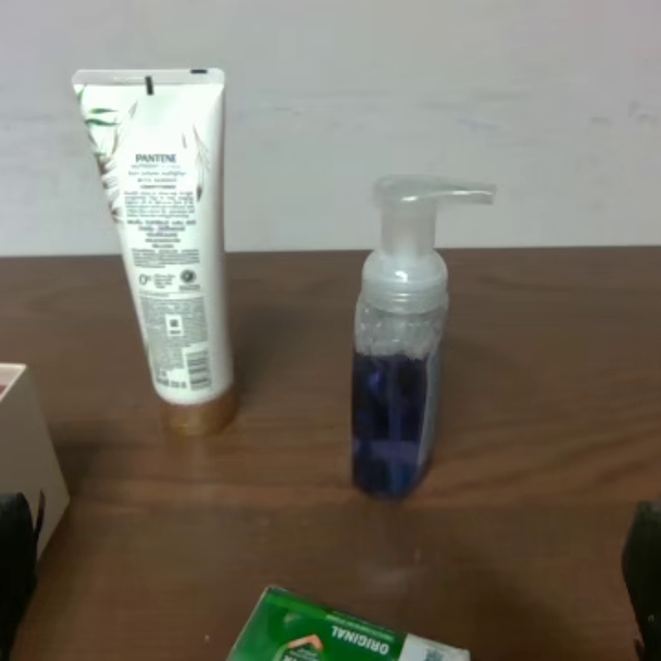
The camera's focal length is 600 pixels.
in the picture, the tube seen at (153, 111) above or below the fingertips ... Above.
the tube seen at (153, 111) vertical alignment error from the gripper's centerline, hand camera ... 47 mm up.
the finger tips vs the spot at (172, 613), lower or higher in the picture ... Higher.
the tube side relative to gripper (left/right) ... Left.
